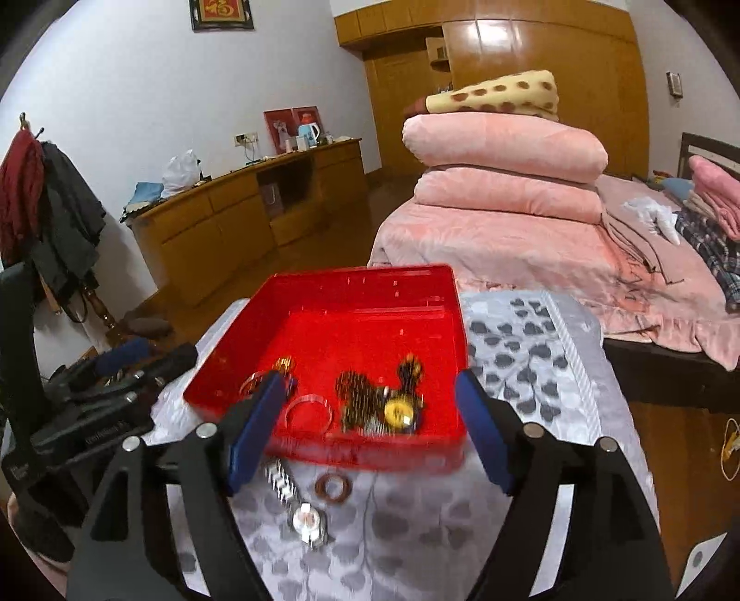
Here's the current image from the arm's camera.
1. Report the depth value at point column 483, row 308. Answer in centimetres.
~35.4 centimetres.
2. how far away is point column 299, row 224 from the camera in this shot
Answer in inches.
~78.3 inches.
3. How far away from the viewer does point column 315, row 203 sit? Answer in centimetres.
~213.5 centimetres.
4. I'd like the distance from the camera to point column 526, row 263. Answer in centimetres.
~60.6 centimetres.
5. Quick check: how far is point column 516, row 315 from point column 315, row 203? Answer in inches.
~81.6 inches.
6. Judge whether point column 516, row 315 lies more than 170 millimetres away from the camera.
Yes.
